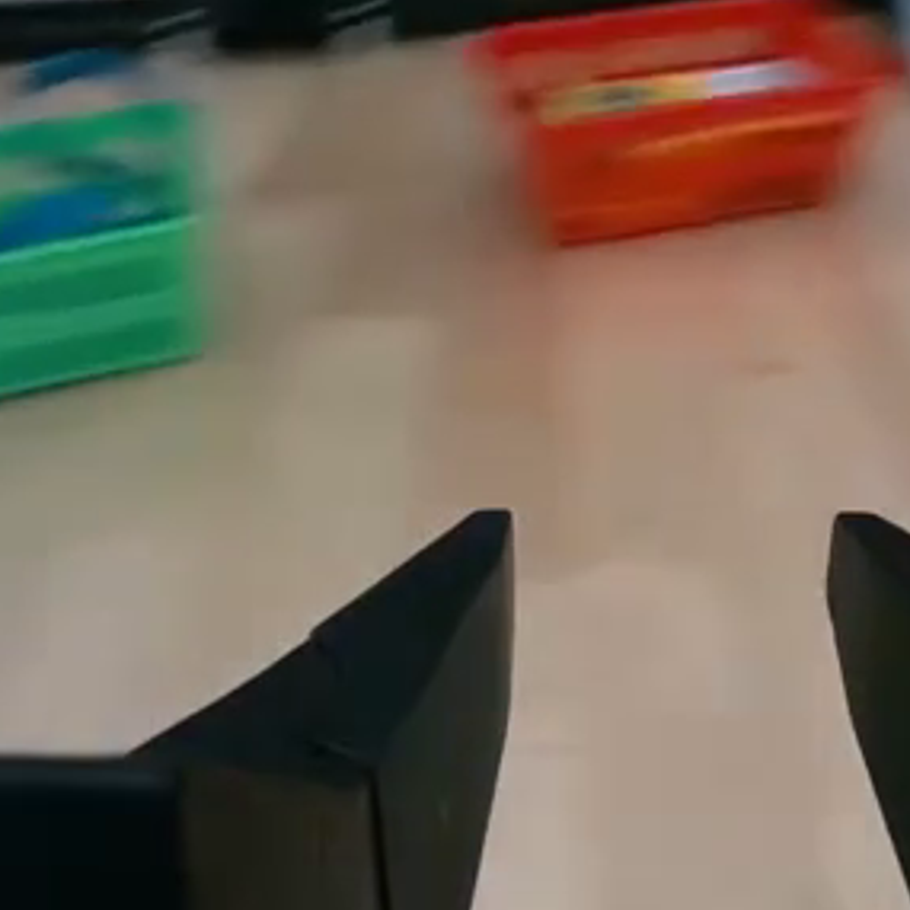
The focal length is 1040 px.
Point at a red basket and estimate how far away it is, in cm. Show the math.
Location: (697, 161)
Edge pixels: (520, 137), (878, 86)
Size in pixels = √((878 − 520)² + (137 − 86)²) = 362 px
Real size ≈ 15.6 cm
Distance from the camera = focal length × real size ÷ size in pixels = 1040 × 15.6 ÷ 362 = 44.8 cm
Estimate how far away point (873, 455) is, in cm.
36.7
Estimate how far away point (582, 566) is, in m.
0.318
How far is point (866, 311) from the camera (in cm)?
44.3
